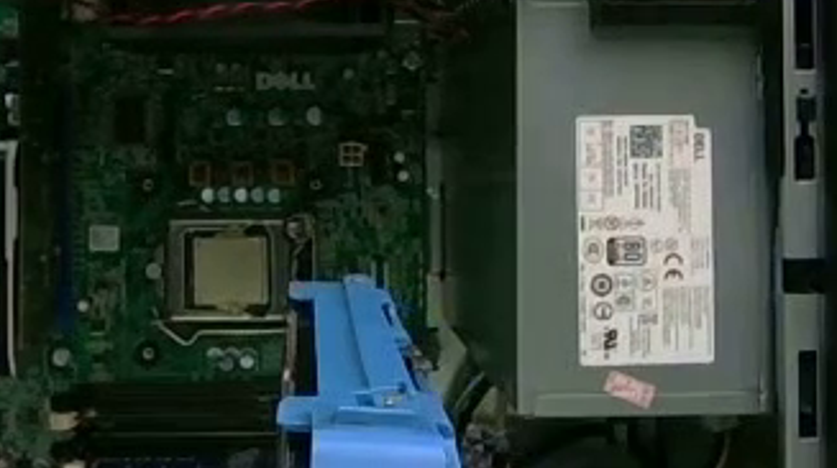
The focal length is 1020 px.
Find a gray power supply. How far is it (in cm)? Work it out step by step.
Pixel: (636, 213)
Opposite edges: (609, 18), (616, 411)
Size in the image = √((616 - 609)² + (411 - 18)²) = 393 px
Actual size ≈ 12.3 cm
Depth = focal length · actual size / size in the image = 1020 · 12.3 / 393 = 31.9 cm
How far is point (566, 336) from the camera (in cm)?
31.4
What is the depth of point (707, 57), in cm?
31.6
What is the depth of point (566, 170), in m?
0.315
